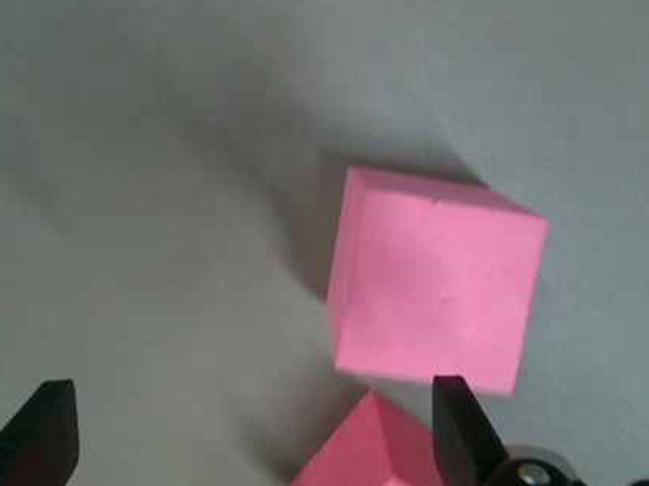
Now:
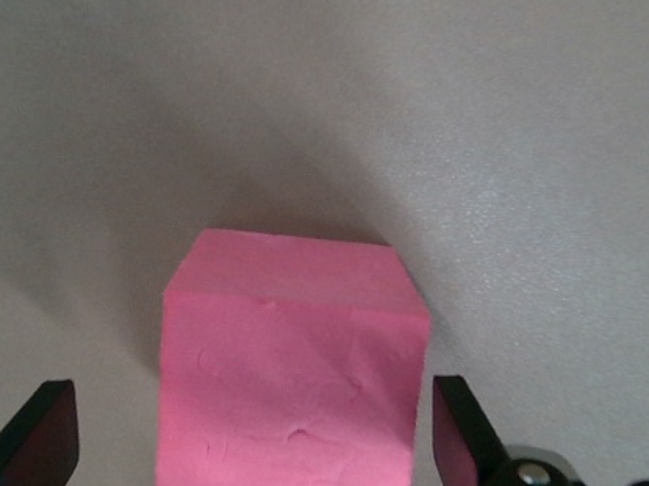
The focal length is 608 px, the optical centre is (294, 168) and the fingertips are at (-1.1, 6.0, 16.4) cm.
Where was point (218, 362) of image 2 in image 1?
[396, 243]
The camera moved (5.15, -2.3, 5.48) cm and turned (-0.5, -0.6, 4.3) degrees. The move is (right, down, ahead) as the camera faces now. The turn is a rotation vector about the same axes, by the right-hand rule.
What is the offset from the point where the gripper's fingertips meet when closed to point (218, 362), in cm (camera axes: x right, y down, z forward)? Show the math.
Match in image 1: (396, 243)
Lens distortion: small
Corrected for the turn = (396, 243) rotated by (0.5, 0.6, -4.3) degrees = (408, 230)
Shift in x = 408 − 218 = 190 px
Pixels from centre = 408 − 294 = 114 px
Depth = (focal length × move right − pixels from centre × move ahead) ÷ shift = (608 × 5.15 − 114 × 5.48) ÷ 190 = (3131.2 − 624.72) ÷ 190 = 2506.48 ÷ 190 = 13.2 cm
Right of the camera = (x − centre x) × depth ÷ focal length = (218 − 294) × 13.2 ÷ 608 = -1.6 cm
Down from the camera = (y − centre y) × depth ÷ focal length = (362 − 168) × 13.2 ÷ 608 = 4.2 cm
Offset = (right, down, depth) − fingertips = (-1.6, 4.2, 13.2) − (-1.1, 6.0, 16.4) = (-0.5, -1.8, -3.2) cm
Between the fingers? no
